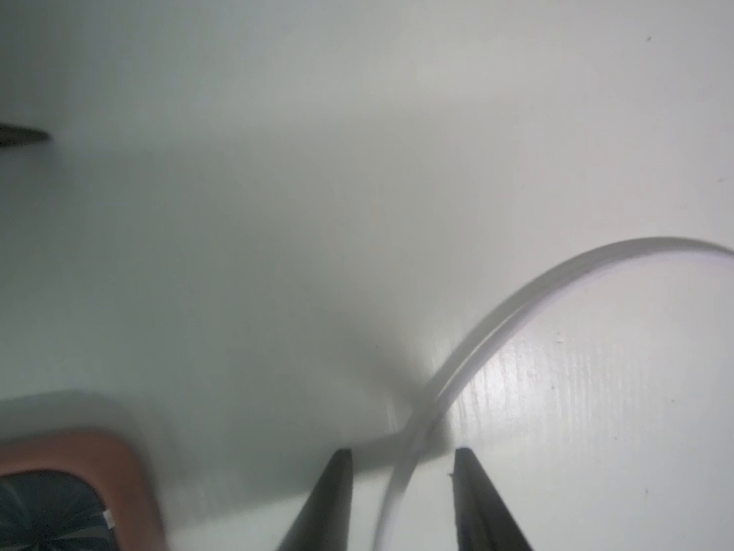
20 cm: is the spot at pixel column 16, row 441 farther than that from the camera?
No
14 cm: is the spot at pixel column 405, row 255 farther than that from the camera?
No
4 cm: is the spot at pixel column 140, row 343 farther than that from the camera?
Yes
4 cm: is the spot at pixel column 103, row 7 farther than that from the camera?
Yes
